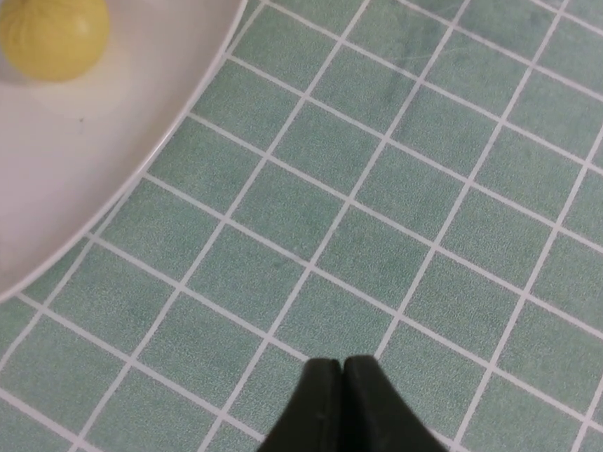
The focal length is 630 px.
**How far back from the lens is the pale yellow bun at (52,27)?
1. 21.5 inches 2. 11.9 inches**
2

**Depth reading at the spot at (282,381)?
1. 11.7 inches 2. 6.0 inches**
1

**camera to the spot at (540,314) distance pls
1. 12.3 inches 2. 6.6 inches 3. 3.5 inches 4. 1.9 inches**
1

